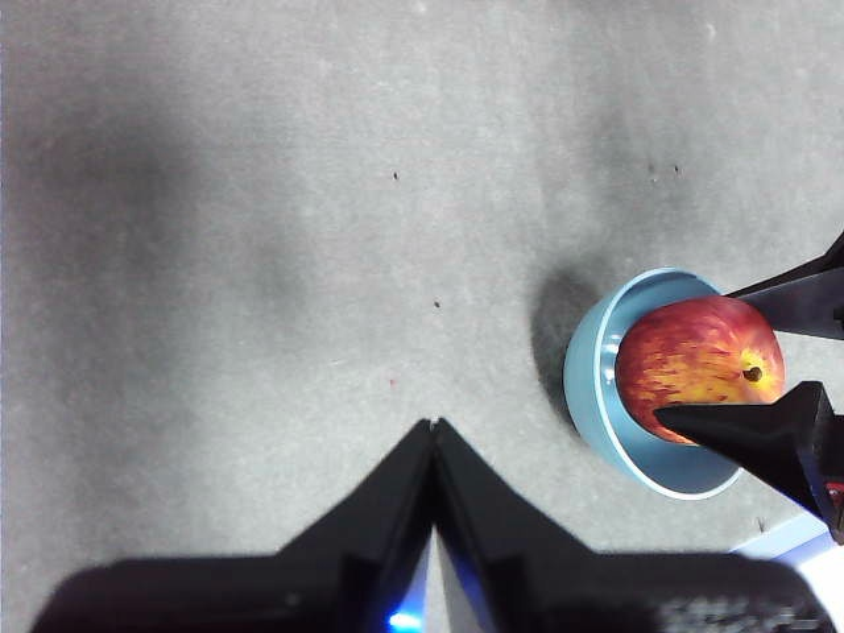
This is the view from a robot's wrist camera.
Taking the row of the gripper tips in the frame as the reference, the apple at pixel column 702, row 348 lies above it.
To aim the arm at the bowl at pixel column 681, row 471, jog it 5.3 inches to the right and 4.9 inches down.
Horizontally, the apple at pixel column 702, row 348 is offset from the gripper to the right.
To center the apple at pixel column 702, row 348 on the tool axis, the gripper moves 5.0 inches to the right and 1.7 inches down.
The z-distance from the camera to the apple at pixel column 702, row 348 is 11.3 inches.
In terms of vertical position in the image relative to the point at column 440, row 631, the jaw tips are further up.
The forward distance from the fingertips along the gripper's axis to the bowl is 6.9 inches.
